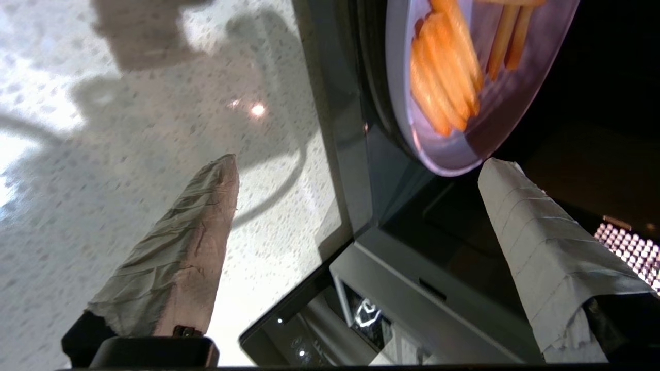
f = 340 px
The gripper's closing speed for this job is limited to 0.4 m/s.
Tell me the depth offset from point (x=78, y=185) to the spot at (x=495, y=114). Answer: About 6.7 centimeters
Is the camera closer to point (x=513, y=65) than to point (x=146, y=59)? Return a boolean. Answer: False
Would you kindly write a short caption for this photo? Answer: A taped two-fingered gripper hovers near a speckled countertop and a dish of orange sticks.
So how far away from us is point (x=184, y=70) in this picture? Answer: About 16.5 centimeters
Of point (x=325, y=292) and point (x=469, y=81), which has the smaller depth? Answer: Point (x=469, y=81)
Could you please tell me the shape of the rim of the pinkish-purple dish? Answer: Curved and rounded
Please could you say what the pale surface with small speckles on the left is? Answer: A speckled countertop
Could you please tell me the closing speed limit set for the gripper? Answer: 0.4 m/s
